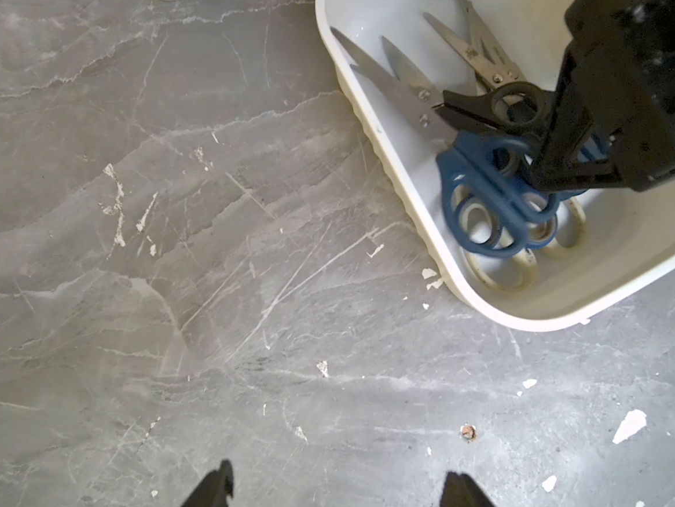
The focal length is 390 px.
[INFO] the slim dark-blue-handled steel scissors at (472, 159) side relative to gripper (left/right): right
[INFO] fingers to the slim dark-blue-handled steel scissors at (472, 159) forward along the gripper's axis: 18.2 centimeters
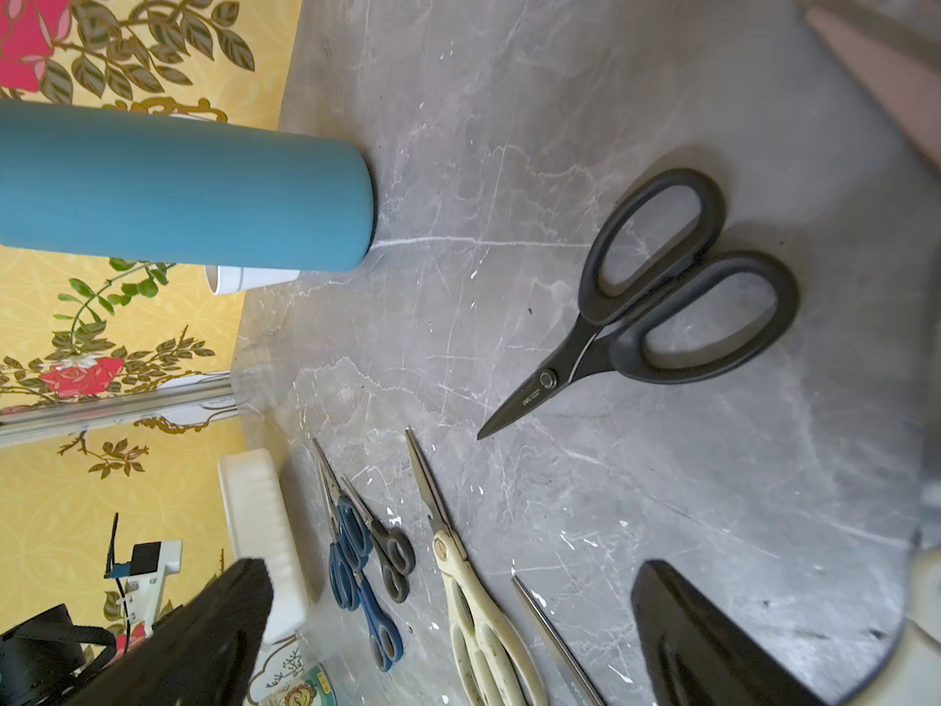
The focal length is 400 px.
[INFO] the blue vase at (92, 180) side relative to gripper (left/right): left
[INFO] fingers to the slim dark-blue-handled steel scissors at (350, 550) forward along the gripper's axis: 24.1 centimeters
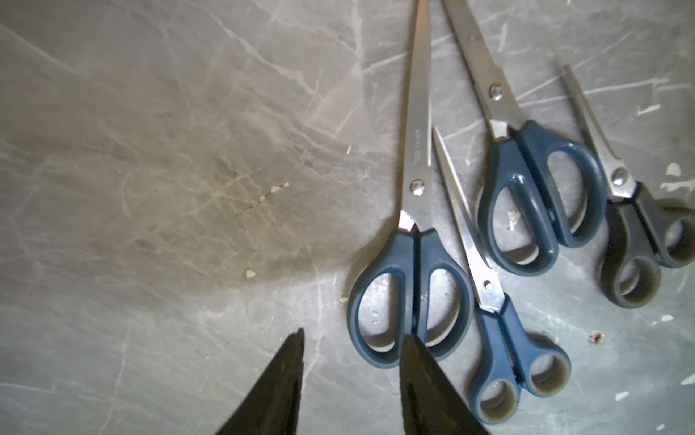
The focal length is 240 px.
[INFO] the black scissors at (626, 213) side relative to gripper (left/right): right
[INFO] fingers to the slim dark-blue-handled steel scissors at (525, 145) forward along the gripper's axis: 5.2 centimeters
